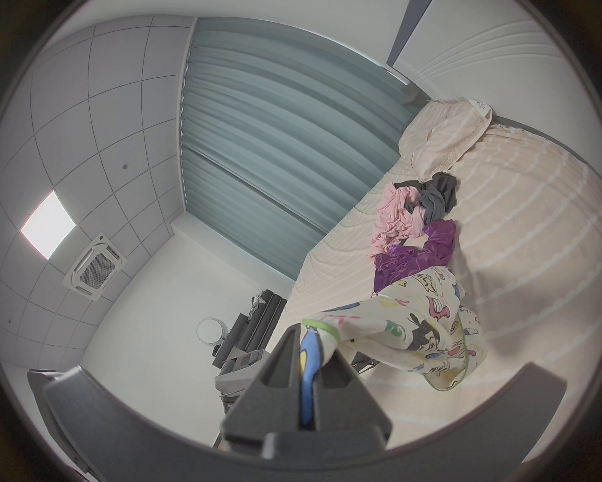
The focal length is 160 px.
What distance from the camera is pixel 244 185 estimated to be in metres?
2.024

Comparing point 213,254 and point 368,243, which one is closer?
point 368,243

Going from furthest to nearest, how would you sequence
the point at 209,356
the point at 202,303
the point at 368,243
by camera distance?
the point at 202,303 → the point at 209,356 → the point at 368,243

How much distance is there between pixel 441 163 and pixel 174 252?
159.24 inches

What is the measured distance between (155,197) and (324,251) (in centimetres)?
276.7

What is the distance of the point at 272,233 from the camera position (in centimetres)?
248.0

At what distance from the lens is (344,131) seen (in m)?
1.213

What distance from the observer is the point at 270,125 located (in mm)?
1385

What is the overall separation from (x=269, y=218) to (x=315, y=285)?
4.594ft

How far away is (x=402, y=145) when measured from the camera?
814mm

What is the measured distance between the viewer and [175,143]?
1811mm

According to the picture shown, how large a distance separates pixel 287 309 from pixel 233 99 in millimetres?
2193

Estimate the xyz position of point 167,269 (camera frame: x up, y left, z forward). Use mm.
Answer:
(-558, 2677, 2682)

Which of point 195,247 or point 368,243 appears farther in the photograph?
point 195,247

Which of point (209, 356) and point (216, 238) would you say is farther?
point (216, 238)

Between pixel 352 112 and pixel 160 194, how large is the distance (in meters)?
2.976

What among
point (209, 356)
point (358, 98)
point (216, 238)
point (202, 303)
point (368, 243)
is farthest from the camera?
point (216, 238)

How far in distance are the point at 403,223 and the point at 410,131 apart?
2.336 ft

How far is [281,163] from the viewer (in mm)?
1642

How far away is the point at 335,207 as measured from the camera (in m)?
1.778

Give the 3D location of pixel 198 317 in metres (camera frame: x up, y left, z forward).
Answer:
(-1.392, 1.867, 2.524)

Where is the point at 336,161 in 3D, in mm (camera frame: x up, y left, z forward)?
(759, -345, 1430)

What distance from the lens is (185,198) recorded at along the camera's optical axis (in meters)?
2.781
